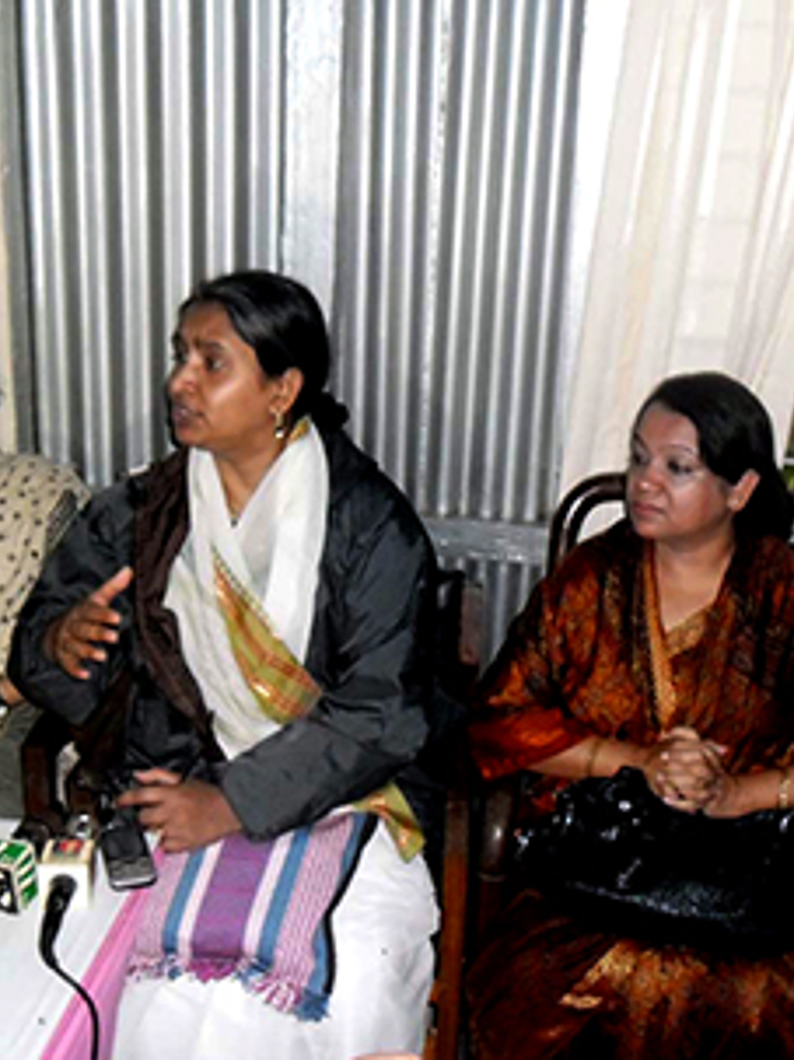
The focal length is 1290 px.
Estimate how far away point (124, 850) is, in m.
1.747
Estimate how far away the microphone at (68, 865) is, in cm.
167.6
